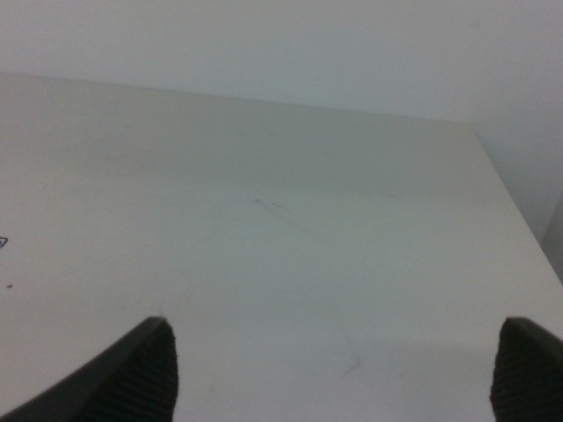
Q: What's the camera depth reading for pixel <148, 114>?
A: In this image, the depth of pixel <148, 114> is roughly 23.3 in.
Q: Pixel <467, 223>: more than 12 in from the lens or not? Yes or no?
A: Yes
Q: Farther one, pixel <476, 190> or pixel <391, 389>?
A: Comparing pixel <391, 389> and pixel <476, 190>, the more distant object is pixel <476, 190>.
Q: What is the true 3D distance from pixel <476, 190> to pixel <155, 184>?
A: In the real scene, pixel <476, 190> and pixel <155, 184> are separated by 12.0 in, point to point.
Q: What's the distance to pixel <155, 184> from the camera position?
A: The distance between the lens and pixel <155, 184> is 18.4 in.
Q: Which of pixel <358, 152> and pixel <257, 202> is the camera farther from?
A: Out of pixel <358, 152> and pixel <257, 202>, the one further from the camera is pixel <358, 152>.
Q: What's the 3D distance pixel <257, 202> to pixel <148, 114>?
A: Going straight from pixel <257, 202> to pixel <148, 114> covers 8.2 in.
